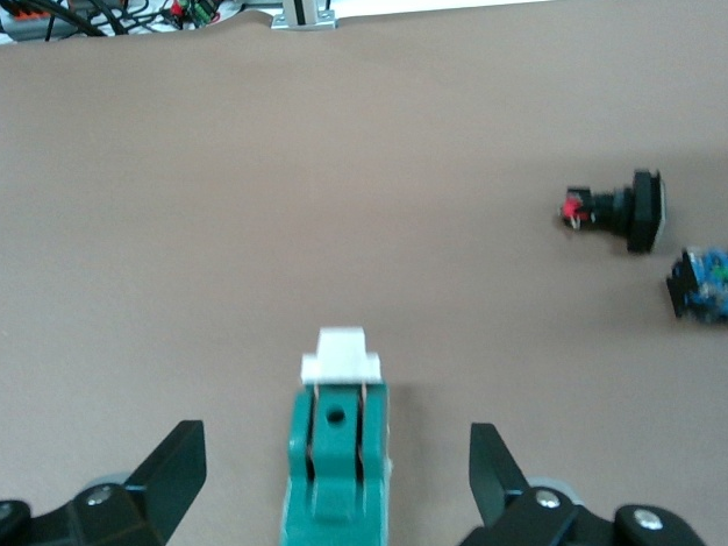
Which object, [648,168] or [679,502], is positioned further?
[648,168]

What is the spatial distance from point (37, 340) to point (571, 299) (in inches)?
13.82

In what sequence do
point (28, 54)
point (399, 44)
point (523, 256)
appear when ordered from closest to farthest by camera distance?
point (523, 256) < point (399, 44) < point (28, 54)

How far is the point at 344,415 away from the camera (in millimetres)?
205

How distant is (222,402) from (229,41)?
48.2 cm

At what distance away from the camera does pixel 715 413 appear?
0.236m

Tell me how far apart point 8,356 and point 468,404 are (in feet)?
0.958

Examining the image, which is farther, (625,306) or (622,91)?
(622,91)

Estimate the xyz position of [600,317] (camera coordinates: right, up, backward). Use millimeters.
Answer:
(147, -28, -278)

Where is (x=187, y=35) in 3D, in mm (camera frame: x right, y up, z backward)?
(-229, 309, -586)

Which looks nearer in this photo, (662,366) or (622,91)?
(662,366)

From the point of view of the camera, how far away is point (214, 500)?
227mm

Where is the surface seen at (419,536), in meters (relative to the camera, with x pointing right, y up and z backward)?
(0.026, -0.123, -0.209)

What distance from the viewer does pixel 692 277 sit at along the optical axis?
0.262 meters

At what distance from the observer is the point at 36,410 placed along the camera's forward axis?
10.42 inches

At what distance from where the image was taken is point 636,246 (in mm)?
302

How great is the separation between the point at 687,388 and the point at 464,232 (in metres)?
0.165

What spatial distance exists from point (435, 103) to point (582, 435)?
0.331 metres

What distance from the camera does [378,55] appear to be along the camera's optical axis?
512 millimetres

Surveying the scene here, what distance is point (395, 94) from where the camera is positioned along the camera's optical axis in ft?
1.501

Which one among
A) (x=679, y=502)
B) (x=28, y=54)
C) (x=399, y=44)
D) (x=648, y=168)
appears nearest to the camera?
(x=679, y=502)

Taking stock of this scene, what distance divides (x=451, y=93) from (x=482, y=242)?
0.203 metres

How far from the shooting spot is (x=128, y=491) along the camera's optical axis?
114mm
